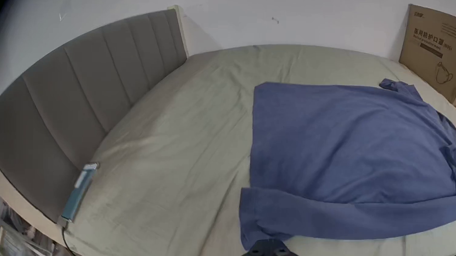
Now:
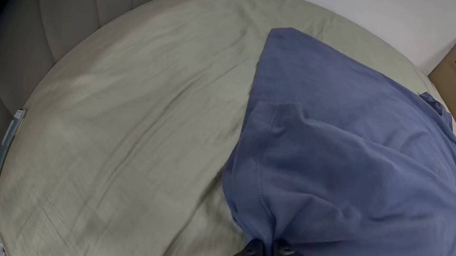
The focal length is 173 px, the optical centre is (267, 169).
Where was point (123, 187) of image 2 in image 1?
[203, 178]
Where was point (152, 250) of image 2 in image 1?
[222, 196]
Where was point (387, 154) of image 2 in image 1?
[337, 134]
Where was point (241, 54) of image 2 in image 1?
[242, 109]
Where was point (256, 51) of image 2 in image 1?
[249, 105]
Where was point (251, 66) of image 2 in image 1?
[249, 115]
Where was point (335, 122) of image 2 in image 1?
[300, 129]
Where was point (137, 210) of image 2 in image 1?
[213, 184]
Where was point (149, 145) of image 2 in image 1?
[212, 160]
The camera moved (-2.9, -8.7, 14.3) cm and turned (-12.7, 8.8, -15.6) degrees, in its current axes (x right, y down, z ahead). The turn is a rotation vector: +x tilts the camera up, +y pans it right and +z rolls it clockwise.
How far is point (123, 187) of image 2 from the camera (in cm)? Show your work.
Match in image 1: (203, 178)
Lens distortion: too large to triangulate
Depth by eye ≈ 9.5 cm
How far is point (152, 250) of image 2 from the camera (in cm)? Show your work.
Match in image 1: (222, 196)
Lens distortion: too large to triangulate
Depth by eye ≈ 8.6 cm
